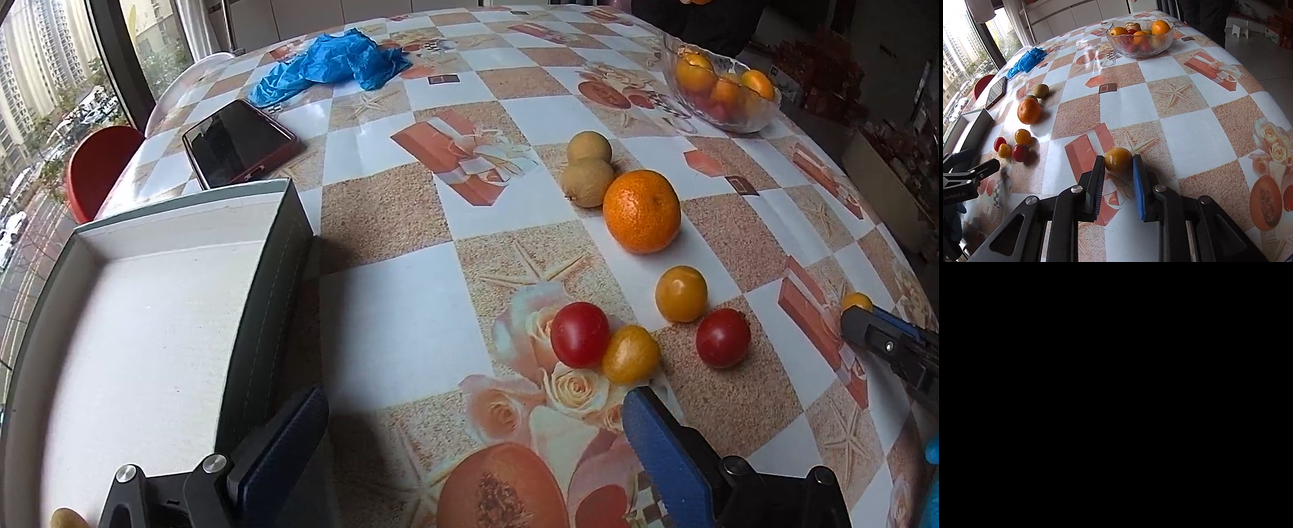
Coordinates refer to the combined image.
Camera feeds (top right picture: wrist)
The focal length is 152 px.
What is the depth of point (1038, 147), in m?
0.166
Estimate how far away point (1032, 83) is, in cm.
29.0
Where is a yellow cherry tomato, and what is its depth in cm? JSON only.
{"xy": [1118, 159], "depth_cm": 11.1}
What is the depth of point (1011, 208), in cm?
11.9
